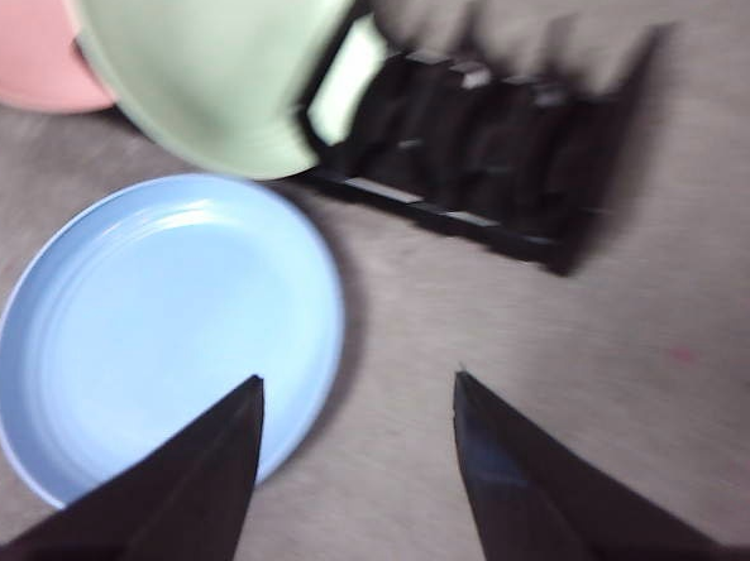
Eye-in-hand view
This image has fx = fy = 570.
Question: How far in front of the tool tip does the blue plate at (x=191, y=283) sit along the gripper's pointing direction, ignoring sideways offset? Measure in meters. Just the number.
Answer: 0.219

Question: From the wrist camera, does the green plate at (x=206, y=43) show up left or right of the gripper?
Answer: left

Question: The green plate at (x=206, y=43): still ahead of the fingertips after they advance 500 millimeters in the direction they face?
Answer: no

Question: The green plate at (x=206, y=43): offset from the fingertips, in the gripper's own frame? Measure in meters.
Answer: 0.086 to the left, then 0.067 up, then 0.247 forward

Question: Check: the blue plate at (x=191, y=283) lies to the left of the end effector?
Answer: yes

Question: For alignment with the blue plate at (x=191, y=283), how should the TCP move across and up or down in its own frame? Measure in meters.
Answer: 0.102 to the left, then 0.071 down

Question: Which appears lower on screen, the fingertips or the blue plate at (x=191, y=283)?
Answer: the fingertips

